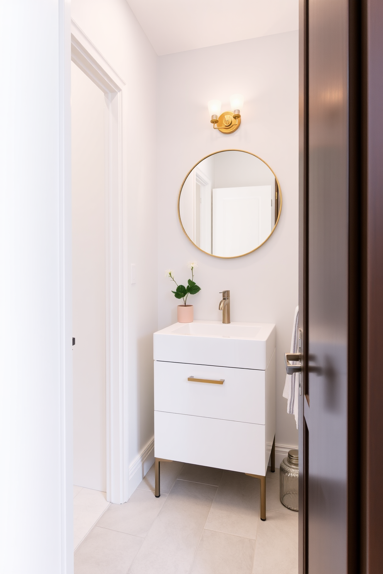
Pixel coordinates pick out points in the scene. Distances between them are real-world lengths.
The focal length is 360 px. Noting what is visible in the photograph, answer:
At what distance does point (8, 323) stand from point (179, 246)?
1658 millimetres

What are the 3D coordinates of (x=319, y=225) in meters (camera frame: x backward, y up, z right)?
(-0.55, 0.10, 0.20)

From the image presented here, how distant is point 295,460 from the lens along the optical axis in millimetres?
1820

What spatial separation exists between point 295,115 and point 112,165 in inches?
44.7

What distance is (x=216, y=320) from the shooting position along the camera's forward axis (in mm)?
2301

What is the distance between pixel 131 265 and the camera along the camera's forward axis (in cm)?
197

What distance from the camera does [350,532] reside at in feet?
1.03

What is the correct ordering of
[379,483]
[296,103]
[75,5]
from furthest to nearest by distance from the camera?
1. [296,103]
2. [75,5]
3. [379,483]

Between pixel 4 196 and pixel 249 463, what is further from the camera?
pixel 249 463

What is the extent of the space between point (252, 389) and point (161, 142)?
66.3 inches

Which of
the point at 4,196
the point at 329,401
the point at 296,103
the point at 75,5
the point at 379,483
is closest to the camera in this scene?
the point at 379,483

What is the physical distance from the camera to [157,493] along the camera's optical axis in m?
1.89

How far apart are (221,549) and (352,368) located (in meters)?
1.62

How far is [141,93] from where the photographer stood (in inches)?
83.0

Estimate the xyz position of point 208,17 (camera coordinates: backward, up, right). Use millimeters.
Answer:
(-1997, 1519, 94)

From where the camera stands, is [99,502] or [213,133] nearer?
[99,502]

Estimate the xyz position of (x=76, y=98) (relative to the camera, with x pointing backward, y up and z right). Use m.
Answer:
(-1.99, 1.05, -0.65)

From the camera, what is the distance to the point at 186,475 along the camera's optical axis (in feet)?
6.92

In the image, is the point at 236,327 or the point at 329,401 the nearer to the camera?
the point at 329,401

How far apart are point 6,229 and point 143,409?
5.28 ft

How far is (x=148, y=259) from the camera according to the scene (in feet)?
7.32

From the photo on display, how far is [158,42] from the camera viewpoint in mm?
2225

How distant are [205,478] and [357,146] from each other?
2164 mm
